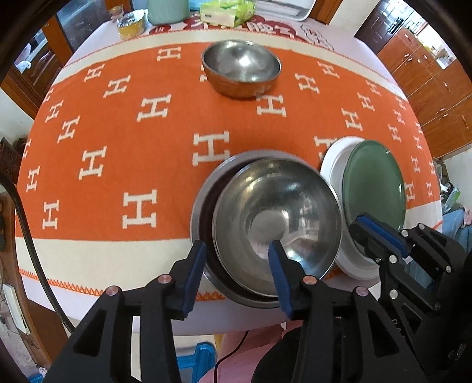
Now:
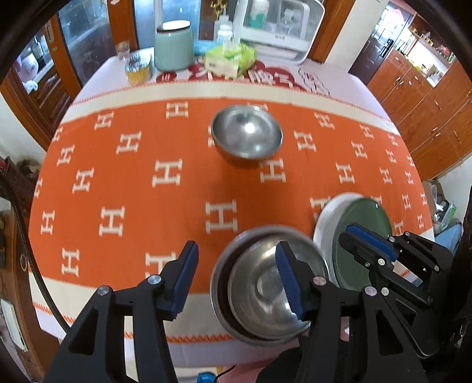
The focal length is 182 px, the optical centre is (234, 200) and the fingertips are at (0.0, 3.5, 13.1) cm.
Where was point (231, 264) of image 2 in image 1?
[217, 195]
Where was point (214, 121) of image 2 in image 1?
[205, 52]
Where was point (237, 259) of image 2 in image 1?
[225, 188]
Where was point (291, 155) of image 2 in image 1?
[292, 93]
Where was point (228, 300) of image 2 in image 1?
[214, 246]
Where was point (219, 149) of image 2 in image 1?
[211, 80]
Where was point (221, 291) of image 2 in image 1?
[205, 233]
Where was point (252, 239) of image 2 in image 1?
[242, 164]
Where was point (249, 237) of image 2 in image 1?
[239, 161]
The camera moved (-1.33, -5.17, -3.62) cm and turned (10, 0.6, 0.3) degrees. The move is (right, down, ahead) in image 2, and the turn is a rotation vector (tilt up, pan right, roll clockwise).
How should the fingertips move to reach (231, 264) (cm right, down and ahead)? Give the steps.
Match in image 1: (217, 195)
Lens distortion: too large to triangulate
Depth by eye ≈ 20.3 cm
Right of the camera ≈ -0.3 cm
Down from the camera ≈ 7.5 cm
Offset = (right, down, depth) - fingertips = (-0.3, 7.5, 20.3) - (0.0, 3.5, 13.1) = (-0.3, 4.0, 7.2) cm
Between the fingers? no
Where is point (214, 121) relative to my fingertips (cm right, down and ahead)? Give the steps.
Match in image 1: (205, 52)
Lens distortion: too large to triangulate
Depth by eye ≈ 26.3 cm
Right of the camera ≈ -3.1 cm
Down from the camera ≈ -12.2 cm
Offset = (right, down, depth) - fingertips = (-3.1, -12.2, 26.3) - (0.0, 3.5, 13.1) = (-3.1, -15.7, 13.2) cm
Between the fingers? no
